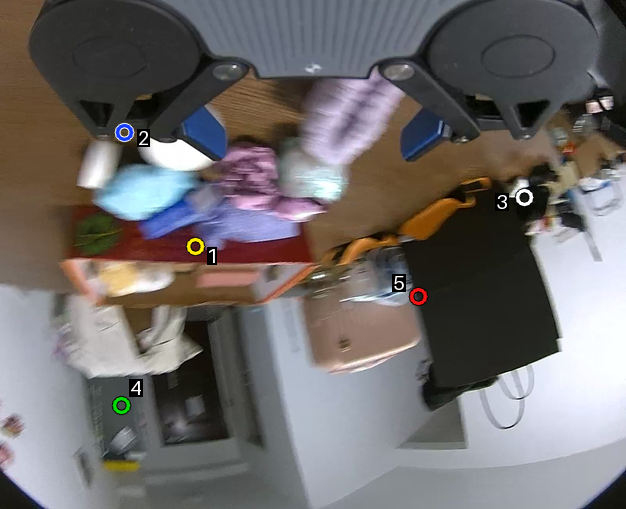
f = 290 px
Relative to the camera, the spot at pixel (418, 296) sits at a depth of 21.1 inches.
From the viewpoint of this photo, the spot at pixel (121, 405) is 78.0 inches away.
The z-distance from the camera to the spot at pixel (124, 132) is 8.1 inches.
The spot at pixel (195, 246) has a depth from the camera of 12.6 inches.
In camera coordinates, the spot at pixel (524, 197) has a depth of 17.8 inches.
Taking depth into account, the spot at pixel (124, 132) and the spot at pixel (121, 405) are 120.4 inches apart.
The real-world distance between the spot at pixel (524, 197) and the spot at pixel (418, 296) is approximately 11.5 inches.
